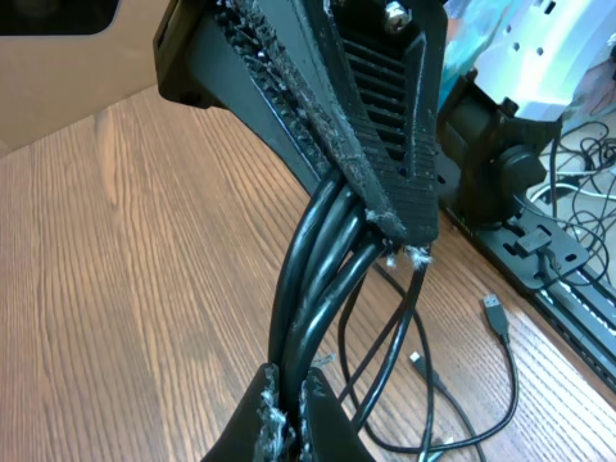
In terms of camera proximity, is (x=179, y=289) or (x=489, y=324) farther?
(x=179, y=289)

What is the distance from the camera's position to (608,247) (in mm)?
1275

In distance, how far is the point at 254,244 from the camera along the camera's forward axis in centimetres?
50.1

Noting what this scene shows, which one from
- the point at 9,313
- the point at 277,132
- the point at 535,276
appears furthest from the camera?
the point at 9,313

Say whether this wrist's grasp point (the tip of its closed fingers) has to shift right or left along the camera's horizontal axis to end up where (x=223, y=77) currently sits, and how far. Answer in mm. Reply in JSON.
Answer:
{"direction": "left", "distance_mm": 19}

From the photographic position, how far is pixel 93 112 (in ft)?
2.410

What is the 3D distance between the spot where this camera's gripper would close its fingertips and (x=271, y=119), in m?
0.063

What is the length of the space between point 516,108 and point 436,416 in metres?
0.257

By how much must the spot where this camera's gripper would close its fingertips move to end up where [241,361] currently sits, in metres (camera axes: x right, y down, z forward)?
(-0.064, 0.098, 0.325)

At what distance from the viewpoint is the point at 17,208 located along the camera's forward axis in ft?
2.061

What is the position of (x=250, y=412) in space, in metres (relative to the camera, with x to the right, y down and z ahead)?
(-0.009, 0.030, 0.067)

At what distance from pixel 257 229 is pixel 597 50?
1.199ft

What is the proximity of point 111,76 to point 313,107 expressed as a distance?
741mm

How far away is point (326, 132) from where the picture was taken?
93 millimetres

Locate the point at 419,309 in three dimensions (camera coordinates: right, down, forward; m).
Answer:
(0.110, 0.078, 0.417)

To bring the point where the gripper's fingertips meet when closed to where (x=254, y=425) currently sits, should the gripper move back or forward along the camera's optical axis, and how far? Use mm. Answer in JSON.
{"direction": "back", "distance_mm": 32}

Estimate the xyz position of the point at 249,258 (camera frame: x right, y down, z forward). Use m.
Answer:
(-0.069, 0.032, 0.490)

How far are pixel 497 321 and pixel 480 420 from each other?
90mm

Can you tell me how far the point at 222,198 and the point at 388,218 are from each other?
0.485m

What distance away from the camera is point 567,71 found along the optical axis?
0.927 ft

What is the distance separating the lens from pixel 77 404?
16.80 inches

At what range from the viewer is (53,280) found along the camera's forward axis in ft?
1.739

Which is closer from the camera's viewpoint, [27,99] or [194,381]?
[194,381]

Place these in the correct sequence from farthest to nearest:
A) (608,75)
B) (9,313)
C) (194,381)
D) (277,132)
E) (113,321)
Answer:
1. (608,75)
2. (9,313)
3. (113,321)
4. (194,381)
5. (277,132)

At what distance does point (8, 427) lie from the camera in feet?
1.398

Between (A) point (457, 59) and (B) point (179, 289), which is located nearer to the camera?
(B) point (179, 289)

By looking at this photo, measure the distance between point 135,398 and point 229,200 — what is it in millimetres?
258
